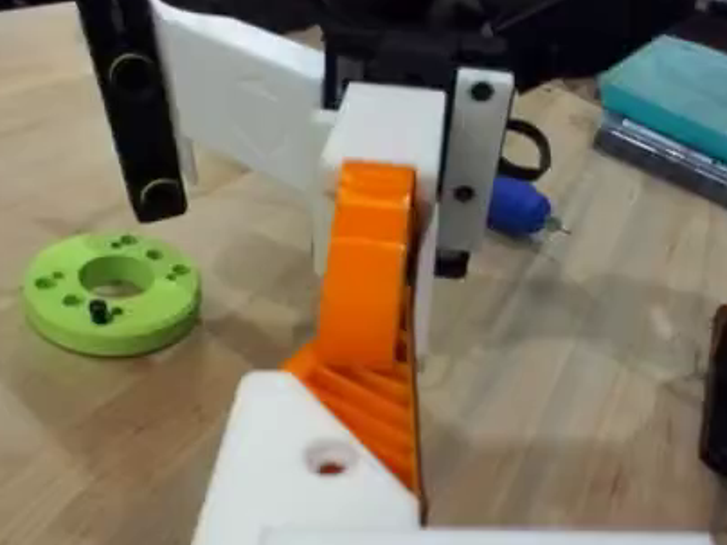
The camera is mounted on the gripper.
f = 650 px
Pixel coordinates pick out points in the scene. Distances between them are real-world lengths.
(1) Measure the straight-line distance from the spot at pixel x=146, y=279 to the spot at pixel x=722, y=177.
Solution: I get 640mm.
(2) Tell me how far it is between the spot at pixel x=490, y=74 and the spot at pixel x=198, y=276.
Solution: Best guess: 234mm.
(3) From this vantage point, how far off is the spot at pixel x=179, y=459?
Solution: It's 310mm away.
